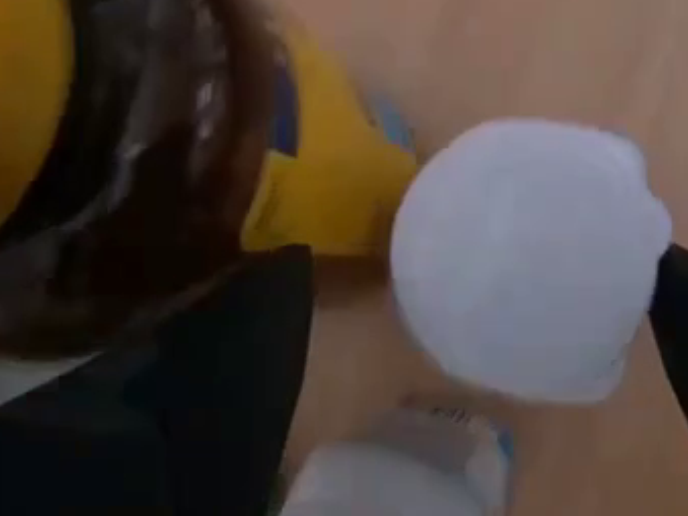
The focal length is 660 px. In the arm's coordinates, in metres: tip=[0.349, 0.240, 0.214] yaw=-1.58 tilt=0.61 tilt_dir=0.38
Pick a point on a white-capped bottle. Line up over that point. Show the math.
White-capped bottle: at (528, 259)
Spot straight below the gripper: (482, 277)
Gap right in the picture ≈ 0.009 m
Gap up in the picture ≈ 0.002 m
Picture right, in the arm's axes = (cos(yaw), sin(yaw)) = (cos(-1.58), sin(-1.58)) = (-0.009, -1.000)
Picture up, in the arm's axes = (-sin(yaw), cos(yaw)) = (1.000, -0.009)
Move = gap right × picture right + gap up × picture up = 0.009 × (-0.009, -1.000) + 0.002 × (1.000, -0.009) = (0.002, -0.009) m
Goal = tip + move = (0.349, 0.240) + (0.002, -0.009) = (0.351, 0.231) m
Distance to move = √(0.002² + (-0.009)²) = 0.009 m
Lined up already (within 0.02 m)? 0.009 < 0.02, so yes
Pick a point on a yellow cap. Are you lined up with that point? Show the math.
Yellow cap: at (9, 96)
Spot straight below the gripper: (482, 277)
Gap right in the picture ≈ -0.038 m
Gap up in the picture ≈ 0.017 m
Picture right, in the arm's axes = (cos(yaw), sin(yaw)) = (cos(-1.58), sin(-1.58)) = (-0.009, -1.000)
Picture up, in the arm's axes = (-sin(yaw), cos(yaw)) = (1.000, -0.009)
Move = gap right × picture right + gap up × picture up = -0.038 × (-0.009, -1.000) + 0.017 × (1.000, -0.009) = (0.017, 0.038) m
Goal = tip + move = (0.349, 0.240) + (0.017, 0.038) = (0.366, 0.278) m
Distance to move = √(0.017² + 0.038²) = 0.042 m
Lined up (within 0.02 m)? 0.042 ≥ 0.02, so no
